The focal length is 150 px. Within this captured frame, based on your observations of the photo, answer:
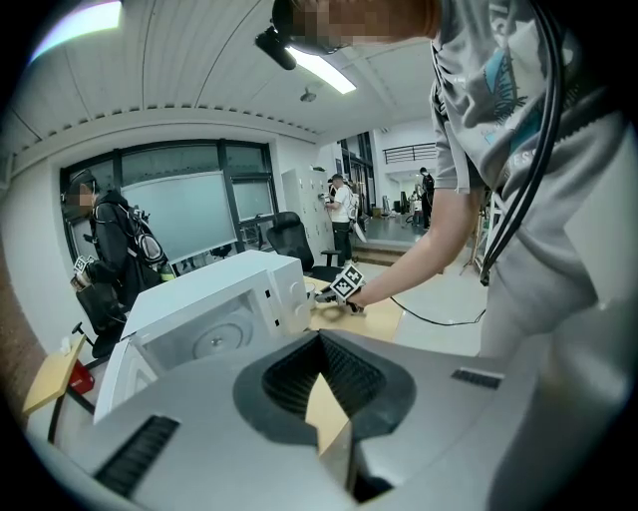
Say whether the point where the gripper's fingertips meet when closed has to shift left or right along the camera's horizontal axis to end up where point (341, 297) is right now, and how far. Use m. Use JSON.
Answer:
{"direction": "right", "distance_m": 0.057}

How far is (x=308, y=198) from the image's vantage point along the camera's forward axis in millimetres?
2776

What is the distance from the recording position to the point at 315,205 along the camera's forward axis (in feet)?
9.670

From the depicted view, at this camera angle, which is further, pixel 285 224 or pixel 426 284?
pixel 426 284

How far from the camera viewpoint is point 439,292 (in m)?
1.756

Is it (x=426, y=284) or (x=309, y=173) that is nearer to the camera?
(x=426, y=284)

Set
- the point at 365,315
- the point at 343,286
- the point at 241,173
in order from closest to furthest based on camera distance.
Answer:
1. the point at 343,286
2. the point at 365,315
3. the point at 241,173

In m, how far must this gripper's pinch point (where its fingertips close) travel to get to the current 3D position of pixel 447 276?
2.789

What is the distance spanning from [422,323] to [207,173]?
12.292 ft

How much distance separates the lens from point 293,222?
1597 mm

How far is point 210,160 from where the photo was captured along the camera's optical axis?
1998 mm

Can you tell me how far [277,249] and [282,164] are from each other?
7.321 ft

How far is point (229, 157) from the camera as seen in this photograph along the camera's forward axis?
2233 millimetres

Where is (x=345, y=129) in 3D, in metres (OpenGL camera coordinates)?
(0.563, 2.819, -2.771)

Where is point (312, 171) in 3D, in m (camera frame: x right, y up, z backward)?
(-0.153, 1.655, -2.743)

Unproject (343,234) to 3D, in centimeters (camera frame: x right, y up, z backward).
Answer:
(41.4, 37.2, -265.1)

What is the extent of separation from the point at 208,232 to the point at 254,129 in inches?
78.93

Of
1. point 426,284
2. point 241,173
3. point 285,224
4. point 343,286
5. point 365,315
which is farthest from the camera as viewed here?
point 241,173

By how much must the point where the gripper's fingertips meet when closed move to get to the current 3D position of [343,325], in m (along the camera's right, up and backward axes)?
(0.079, -0.216, -0.423)

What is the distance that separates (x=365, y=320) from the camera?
0.542 m

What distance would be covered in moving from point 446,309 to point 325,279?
1.560 meters

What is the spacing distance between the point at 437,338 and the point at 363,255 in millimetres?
2069

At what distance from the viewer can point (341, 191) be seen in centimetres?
239.9

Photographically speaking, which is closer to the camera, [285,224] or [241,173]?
[285,224]

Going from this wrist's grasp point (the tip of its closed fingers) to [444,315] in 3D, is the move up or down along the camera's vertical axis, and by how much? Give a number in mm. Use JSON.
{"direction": "down", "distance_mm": 673}

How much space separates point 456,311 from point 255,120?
4215 mm

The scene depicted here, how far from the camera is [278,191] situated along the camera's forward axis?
293.0cm
